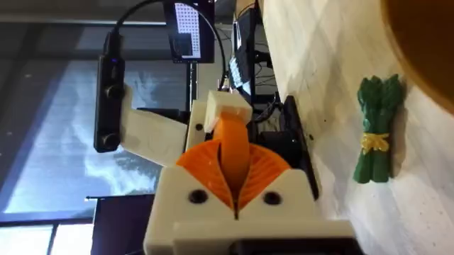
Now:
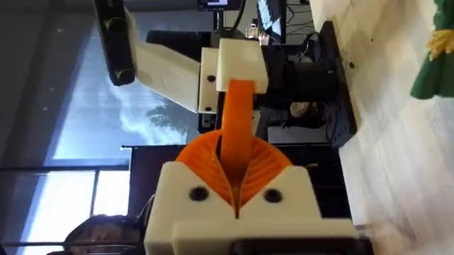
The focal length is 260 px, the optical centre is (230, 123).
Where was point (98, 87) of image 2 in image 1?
[63, 133]
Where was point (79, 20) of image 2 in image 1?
[49, 66]
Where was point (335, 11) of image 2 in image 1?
[295, 88]
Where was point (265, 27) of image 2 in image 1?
[236, 85]
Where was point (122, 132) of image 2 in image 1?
[86, 182]
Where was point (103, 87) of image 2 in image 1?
[69, 132]
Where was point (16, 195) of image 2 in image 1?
out of view
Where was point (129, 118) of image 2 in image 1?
[94, 163]
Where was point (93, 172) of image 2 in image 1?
[50, 226]
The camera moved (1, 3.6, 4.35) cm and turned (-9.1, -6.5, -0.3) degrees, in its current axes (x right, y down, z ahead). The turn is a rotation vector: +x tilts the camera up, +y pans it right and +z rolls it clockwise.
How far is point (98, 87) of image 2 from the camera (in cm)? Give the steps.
Same point in image 1: (63, 133)
Lens distortion: small
With the camera's turn undone = (63, 133) rotated by (9.1, 6.5, 0.3) degrees = (101, 91)
Shift in y = 91 − 87 = 4 px, too small to triangulate
Estimated depth ≈ 221.5 cm
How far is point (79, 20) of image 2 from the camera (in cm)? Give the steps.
Same point in image 1: (49, 66)
Lens distortion: small
With the camera's turn undone = (49, 66) rotated by (9.1, 6.5, 0.3) degrees = (83, 26)
Shift in y = 26 − 20 = 6 px, too small to triangulate
Estimated depth ≈ 240.2 cm
